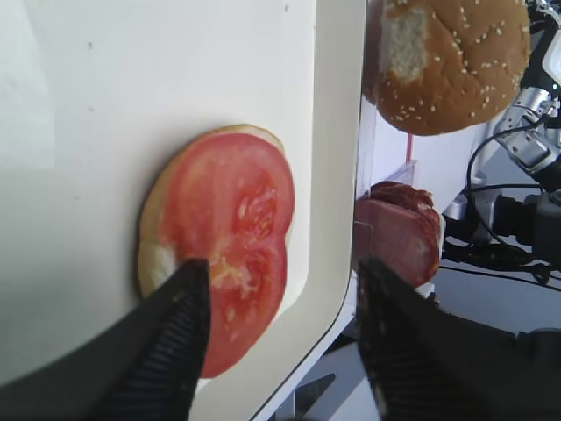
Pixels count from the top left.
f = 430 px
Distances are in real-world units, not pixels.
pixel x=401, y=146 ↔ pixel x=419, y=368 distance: 13 in
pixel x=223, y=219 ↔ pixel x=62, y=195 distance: 2 in
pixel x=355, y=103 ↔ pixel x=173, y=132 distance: 4 in
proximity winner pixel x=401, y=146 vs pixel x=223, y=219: pixel x=223, y=219
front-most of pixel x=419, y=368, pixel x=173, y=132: pixel x=419, y=368
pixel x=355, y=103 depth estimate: 9 in
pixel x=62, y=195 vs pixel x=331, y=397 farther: pixel x=331, y=397
